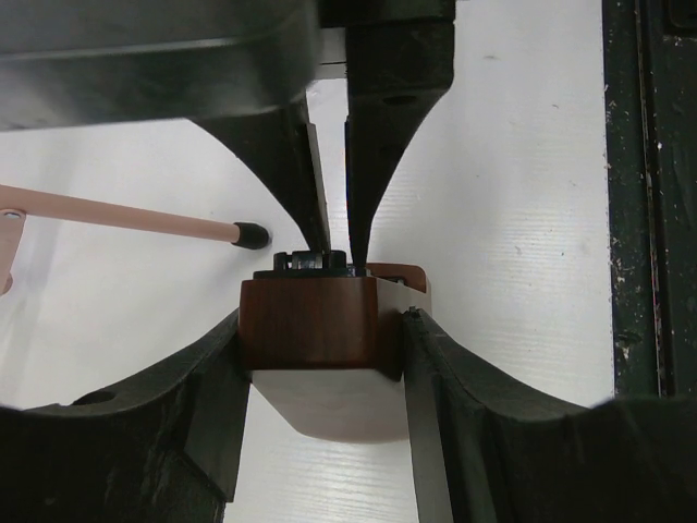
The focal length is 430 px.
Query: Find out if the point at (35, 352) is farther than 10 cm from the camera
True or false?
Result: True.
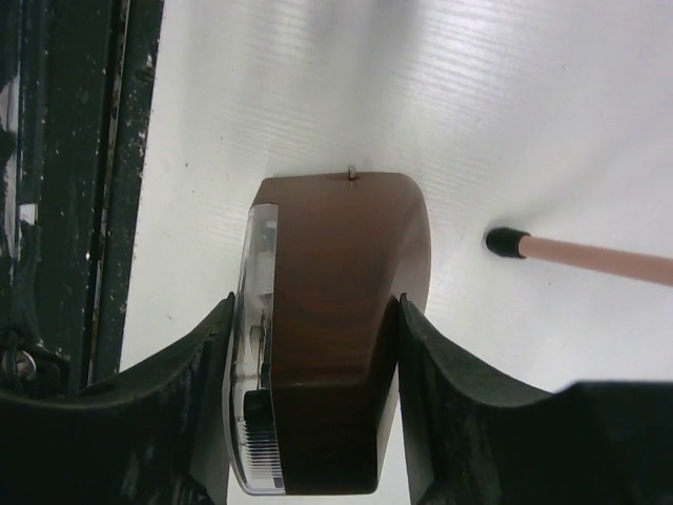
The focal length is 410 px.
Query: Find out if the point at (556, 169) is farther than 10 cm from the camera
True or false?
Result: True.
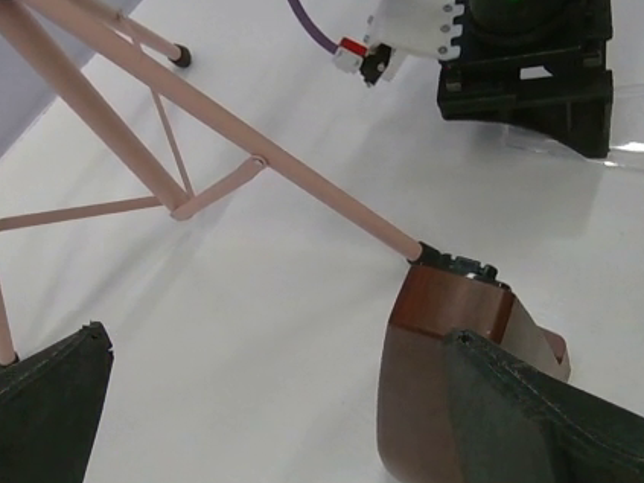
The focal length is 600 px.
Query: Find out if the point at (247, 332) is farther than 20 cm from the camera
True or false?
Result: True.
